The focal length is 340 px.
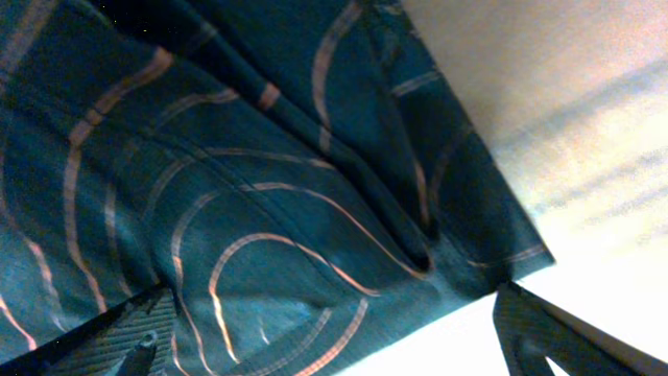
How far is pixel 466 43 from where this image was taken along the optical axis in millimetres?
73

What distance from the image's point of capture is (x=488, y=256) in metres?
0.098

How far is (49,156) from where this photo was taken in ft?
0.271

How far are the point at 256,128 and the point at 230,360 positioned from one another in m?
0.081

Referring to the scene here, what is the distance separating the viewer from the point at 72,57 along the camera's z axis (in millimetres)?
73

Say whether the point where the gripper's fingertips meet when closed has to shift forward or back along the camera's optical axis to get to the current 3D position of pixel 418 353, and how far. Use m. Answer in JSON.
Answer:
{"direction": "forward", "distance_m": 0.023}

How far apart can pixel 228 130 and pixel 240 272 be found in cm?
4.1

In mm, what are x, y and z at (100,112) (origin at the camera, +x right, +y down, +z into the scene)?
(-54, -18, 79)

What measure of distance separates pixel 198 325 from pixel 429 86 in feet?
0.316

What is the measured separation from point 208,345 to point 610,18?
0.452ft

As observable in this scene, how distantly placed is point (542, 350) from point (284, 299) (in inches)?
2.57

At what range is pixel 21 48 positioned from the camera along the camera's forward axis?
0.234 feet

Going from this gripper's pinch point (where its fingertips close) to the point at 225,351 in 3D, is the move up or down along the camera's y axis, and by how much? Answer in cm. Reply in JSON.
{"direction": "down", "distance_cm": 2.0}

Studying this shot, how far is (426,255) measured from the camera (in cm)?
9.5

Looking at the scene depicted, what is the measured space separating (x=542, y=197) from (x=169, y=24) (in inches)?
3.98

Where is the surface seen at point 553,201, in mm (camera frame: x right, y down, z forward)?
(61, 4, 92)

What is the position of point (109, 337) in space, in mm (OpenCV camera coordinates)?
(-46, 31, 69)

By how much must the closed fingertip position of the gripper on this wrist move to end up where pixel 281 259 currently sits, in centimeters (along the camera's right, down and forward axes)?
(-1.4, -1.4, 0.1)

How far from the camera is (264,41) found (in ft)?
0.236

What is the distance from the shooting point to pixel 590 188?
3.58 inches

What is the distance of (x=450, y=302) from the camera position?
0.337 ft

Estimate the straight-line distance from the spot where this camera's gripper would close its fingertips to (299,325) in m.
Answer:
0.017
